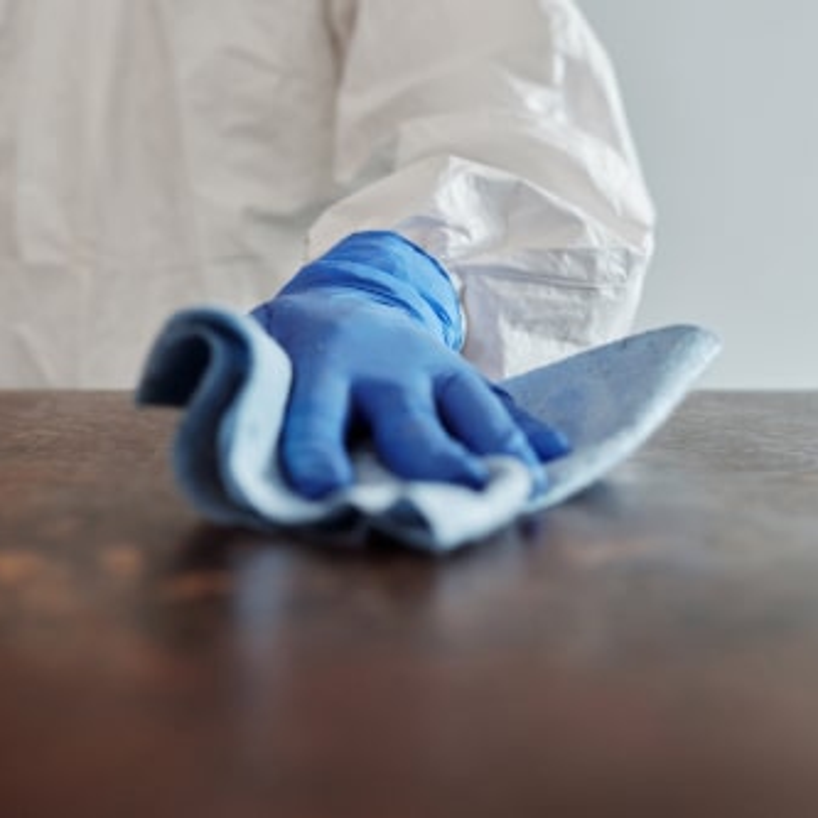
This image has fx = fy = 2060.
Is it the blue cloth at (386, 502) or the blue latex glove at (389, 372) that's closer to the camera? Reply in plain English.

Of the two, the blue cloth at (386, 502) and the blue latex glove at (389, 372), the one nearest the camera is the blue cloth.

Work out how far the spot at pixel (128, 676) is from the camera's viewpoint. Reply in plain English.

The distance between the lens and the spot at pixel (128, 676) is 0.750m.

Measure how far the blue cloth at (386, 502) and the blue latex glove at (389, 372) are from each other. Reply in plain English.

The blue latex glove at (389, 372) lies at a distance from the blue cloth at (386, 502) of about 0.151m.

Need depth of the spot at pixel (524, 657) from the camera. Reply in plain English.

Seen from the camera, the spot at pixel (524, 657) lies at a depth of 0.768m.

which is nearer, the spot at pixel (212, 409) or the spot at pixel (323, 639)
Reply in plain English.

The spot at pixel (212, 409) and the spot at pixel (323, 639) differ in depth, and the closer of them is the spot at pixel (323, 639).

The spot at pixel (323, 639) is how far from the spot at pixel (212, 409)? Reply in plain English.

Going straight from the spot at pixel (212, 409) to the spot at pixel (323, 639) covers 0.174m.

